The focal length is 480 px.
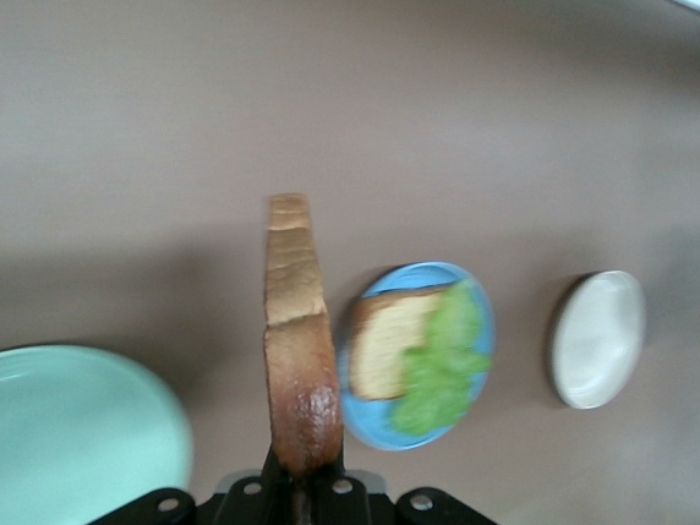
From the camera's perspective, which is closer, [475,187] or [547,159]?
[475,187]

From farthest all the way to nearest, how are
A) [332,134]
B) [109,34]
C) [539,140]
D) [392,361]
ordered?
1. [539,140]
2. [392,361]
3. [332,134]
4. [109,34]

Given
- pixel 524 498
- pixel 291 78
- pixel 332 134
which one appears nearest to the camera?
pixel 291 78

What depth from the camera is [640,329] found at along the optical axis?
0.773 meters

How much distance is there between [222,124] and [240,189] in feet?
0.173

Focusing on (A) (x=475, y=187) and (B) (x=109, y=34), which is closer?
(B) (x=109, y=34)

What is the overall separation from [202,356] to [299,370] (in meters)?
0.288

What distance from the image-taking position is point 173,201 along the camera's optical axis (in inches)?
14.30

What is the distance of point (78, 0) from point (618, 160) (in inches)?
26.16

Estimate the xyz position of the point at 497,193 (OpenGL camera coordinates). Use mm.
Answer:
(170, 79, -553)

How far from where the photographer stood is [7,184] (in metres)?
0.306

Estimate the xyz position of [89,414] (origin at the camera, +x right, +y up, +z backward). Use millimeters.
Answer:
(-195, -114, -346)

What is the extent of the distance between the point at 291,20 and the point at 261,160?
0.120 metres

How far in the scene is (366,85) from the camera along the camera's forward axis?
1.448 ft

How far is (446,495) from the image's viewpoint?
0.113 metres

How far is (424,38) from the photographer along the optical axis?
18.44 inches

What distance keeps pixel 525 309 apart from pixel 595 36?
356 millimetres

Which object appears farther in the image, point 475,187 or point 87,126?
point 475,187

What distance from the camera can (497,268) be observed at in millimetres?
571

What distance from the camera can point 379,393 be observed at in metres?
0.457

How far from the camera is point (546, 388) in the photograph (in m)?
0.658

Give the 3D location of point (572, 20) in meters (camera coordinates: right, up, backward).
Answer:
(0.268, 0.293, -0.580)

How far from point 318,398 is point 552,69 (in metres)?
0.576
